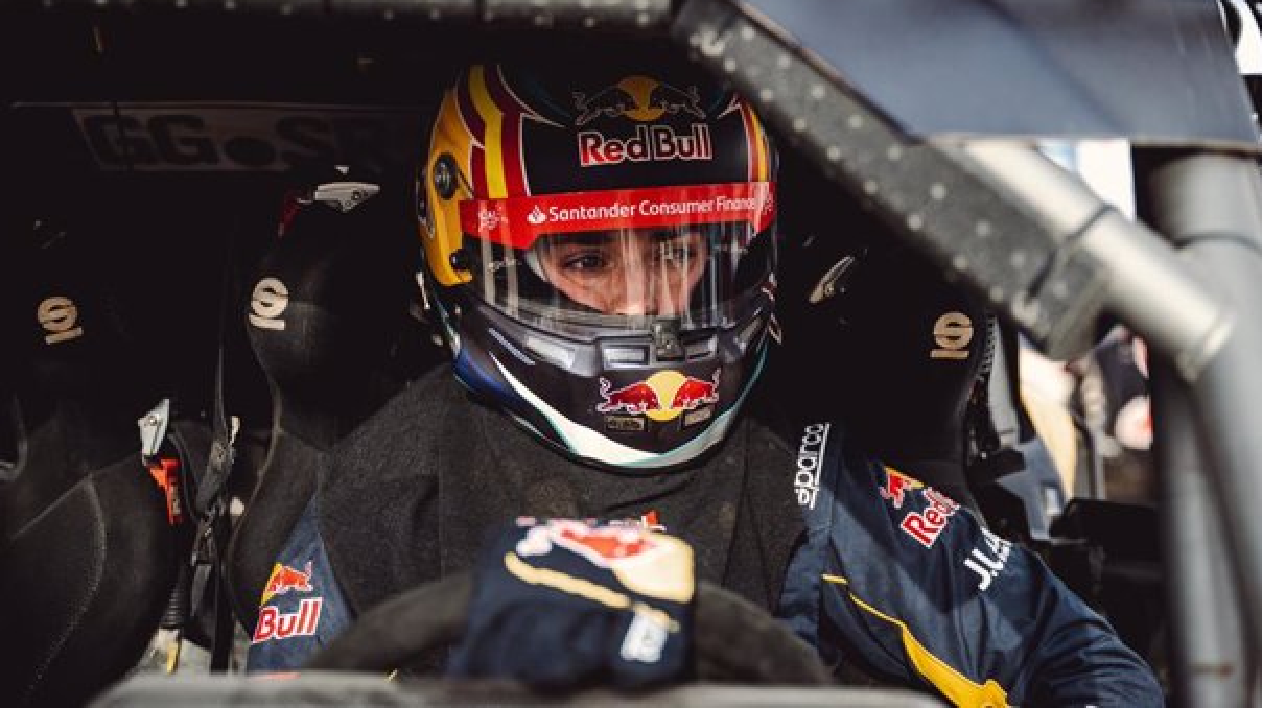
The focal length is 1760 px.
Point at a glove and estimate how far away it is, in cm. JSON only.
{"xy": [581, 606], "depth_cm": 92.2}
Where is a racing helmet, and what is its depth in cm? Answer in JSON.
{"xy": [600, 255], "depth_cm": 137.8}
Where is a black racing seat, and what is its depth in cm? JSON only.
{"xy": [322, 351], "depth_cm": 141.8}
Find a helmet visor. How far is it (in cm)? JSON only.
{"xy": [621, 253], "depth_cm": 137.6}
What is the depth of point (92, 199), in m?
1.503
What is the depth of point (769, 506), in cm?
137.5
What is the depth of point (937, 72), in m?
0.930
